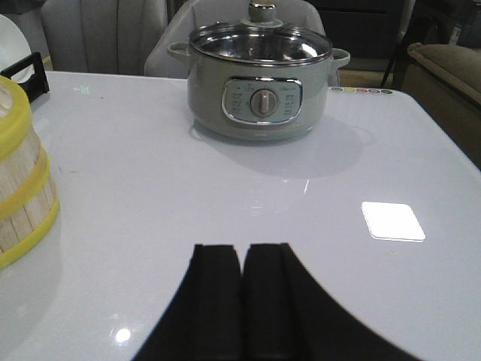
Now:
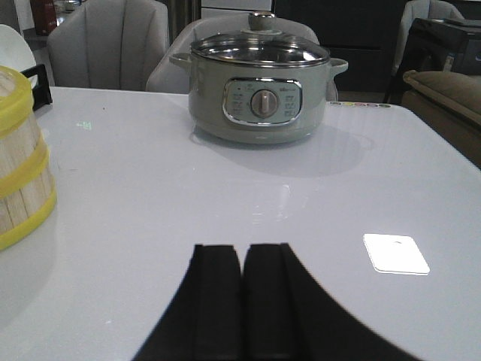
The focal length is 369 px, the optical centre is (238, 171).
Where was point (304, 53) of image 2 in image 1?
[306, 45]
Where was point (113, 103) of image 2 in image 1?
[111, 91]
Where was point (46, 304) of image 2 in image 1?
[55, 322]
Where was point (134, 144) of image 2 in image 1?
[133, 141]
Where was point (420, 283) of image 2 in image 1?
[411, 296]
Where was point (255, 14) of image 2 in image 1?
[256, 5]
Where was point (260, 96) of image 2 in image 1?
[260, 96]
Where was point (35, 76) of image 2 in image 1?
[31, 65]
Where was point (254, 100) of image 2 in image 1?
[254, 99]
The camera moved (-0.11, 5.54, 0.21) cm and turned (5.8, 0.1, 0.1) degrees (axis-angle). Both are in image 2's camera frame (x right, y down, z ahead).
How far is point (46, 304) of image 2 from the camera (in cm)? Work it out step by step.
In image 1: (55, 322)
Lens distortion: small
Without the rotation = (55, 322) rotated by (-5.8, -0.1, -0.1) degrees = (46, 368)
Shift in y = 368 - 304 = 64 px
Pixels from centre = 368 - 171 = 197 px
Depth = (focal length * move down - pixels from centre * move ahead) / shift = (369 * 5.54 - 197 * 0.21) / 64 = (2044.26 - 41.37) / 64 = 2002.89 / 64 = 31.3 cm
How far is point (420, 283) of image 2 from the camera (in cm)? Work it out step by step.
In image 1: (411, 296)
Lens distortion: small
Without the rotation = (411, 296) rotated by (-5.8, -0.1, -0.1) degrees = (418, 339)
Shift in y = 339 - 283 = 56 px
Pixels from centre = 339 - 171 = 168 px
Depth = (focal length * move down - pixels from centre * move ahead) / shift = (369 * 5.54 - 168 * 0.21) / 56 = (2044.26 - 35.28) / 56 = 2008.98 / 56 = 35.9 cm
